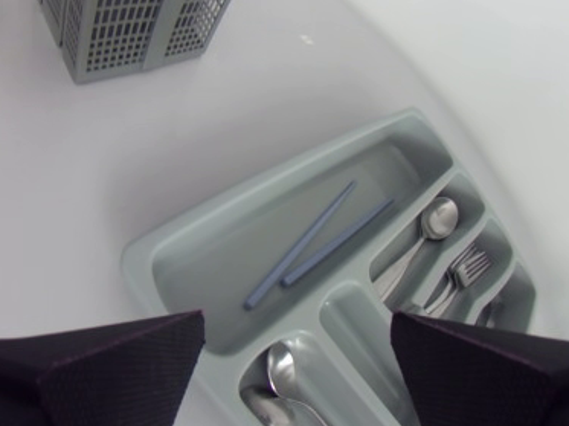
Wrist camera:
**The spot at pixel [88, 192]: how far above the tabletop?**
0.000 meters.

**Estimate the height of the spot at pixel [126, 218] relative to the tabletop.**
0.000 meters.

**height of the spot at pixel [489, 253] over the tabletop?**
0.033 meters.

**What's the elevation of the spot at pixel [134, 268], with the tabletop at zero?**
0.034 meters.

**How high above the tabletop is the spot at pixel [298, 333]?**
0.040 meters.

